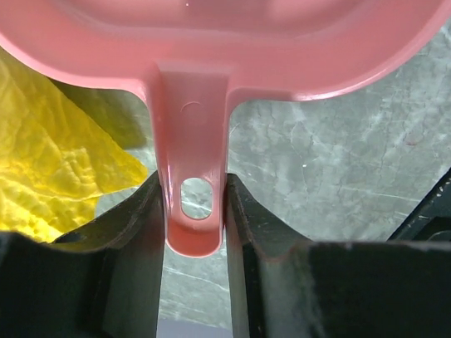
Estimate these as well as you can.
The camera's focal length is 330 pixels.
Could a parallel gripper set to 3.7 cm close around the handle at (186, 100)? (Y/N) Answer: Y
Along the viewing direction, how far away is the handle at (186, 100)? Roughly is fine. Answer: 11 cm
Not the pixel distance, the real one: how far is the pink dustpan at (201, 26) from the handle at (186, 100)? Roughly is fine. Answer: 3 cm
